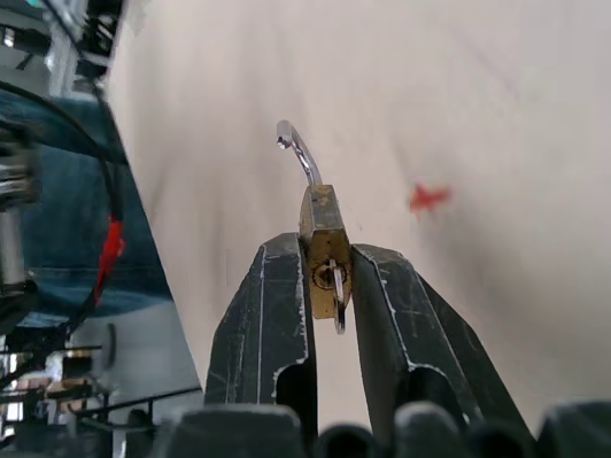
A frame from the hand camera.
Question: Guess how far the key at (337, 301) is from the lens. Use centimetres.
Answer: ~10.1 centimetres

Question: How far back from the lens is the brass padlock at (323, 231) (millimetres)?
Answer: ~95 millimetres

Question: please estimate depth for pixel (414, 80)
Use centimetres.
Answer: ~15.6 centimetres

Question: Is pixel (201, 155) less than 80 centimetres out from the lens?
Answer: yes

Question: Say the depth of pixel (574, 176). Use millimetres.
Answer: ~109 millimetres

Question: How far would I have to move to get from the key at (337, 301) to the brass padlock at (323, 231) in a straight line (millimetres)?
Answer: ~17 millimetres

